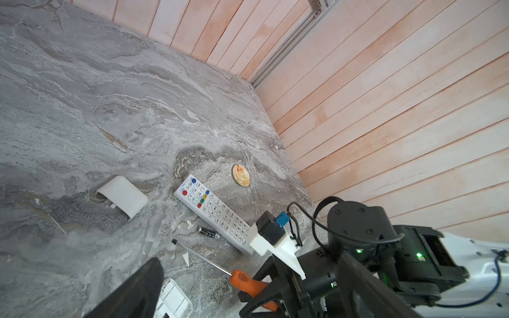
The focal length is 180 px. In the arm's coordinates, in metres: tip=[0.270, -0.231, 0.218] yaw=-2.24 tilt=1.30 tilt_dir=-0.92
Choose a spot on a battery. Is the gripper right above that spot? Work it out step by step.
Battery: pixel (207, 232)
Going straight down, the gripper lands at: (129, 307)
Offset right in the picture ~ 0.081 m
Offset up in the picture ~ 0.102 m
Picture right, in the arm's axes = (cos(yaw), sin(yaw)) = (cos(-2.24), sin(-2.24)) = (-0.620, -0.784)
Picture up, in the arm's axes = (-sin(yaw), cos(yaw)) = (0.784, -0.620)
Move = offset right * picture right + offset up * picture up = 0.081 * (-0.620, -0.784) + 0.102 * (0.784, -0.620) = (0.030, -0.127) m
New position = tip + move = (0.270, -0.231) + (0.030, -0.127) = (0.300, -0.358) m
Length of the move = sqrt(0.030**2 + (-0.127)**2) = 0.130 m
Lined up (within 0.02 m)? 0.130 >= 0.02, so no
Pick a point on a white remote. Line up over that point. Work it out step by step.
White remote: pixel (193, 193)
Going straight down, the gripper lands at: (129, 307)
Offset right in the picture ~ 0.038 m
Offset up in the picture ~ 0.152 m
Picture right, in the arm's axes = (cos(yaw), sin(yaw)) = (cos(-2.24), sin(-2.24)) = (-0.620, -0.784)
Picture up, in the arm's axes = (-sin(yaw), cos(yaw)) = (0.784, -0.620)
Move = offset right * picture right + offset up * picture up = 0.038 * (-0.620, -0.784) + 0.152 * (0.784, -0.620) = (0.096, -0.124) m
New position = tip + move = (0.270, -0.231) + (0.096, -0.124) = (0.366, -0.355) m
Length of the move = sqrt(0.096**2 + (-0.124)**2) = 0.157 m
Lined up before moving (within 0.02 m)? 0.157 >= 0.02, so no
